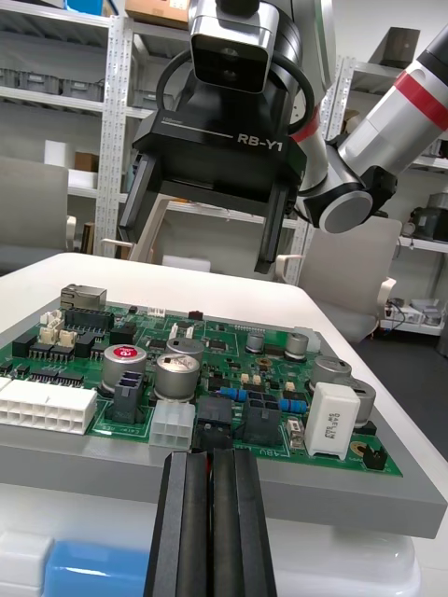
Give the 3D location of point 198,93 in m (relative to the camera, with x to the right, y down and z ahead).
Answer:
(-0.015, -0.132, 0.236)

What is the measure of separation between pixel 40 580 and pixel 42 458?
0.061 m

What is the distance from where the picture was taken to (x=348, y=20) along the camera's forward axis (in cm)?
280.6

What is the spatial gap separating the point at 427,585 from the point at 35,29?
11.352 feet

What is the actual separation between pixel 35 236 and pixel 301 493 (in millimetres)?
2392

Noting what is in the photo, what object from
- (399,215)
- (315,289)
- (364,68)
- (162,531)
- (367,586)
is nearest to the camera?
(162,531)

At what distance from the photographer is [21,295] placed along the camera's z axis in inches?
26.28

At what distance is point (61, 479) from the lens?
0.118 metres

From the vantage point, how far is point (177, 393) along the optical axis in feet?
0.483

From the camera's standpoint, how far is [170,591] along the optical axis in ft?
0.221

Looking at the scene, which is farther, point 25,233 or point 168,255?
point 168,255

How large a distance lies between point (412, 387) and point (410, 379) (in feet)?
0.453

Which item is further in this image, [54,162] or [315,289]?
[54,162]

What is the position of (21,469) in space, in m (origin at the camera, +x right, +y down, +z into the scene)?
(-0.064, 0.056, 0.117)

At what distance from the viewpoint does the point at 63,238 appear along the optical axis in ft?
7.163

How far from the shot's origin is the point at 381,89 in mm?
2909

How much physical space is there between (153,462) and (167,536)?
4.4 centimetres

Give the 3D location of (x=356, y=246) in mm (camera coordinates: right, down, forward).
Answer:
(711, -265, 1924)

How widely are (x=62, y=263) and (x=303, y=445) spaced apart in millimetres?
926

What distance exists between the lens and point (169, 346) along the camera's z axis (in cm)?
16.8

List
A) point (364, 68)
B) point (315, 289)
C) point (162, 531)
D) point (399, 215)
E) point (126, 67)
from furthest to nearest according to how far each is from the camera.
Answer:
point (399, 215)
point (364, 68)
point (126, 67)
point (315, 289)
point (162, 531)

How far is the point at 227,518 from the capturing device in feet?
0.273
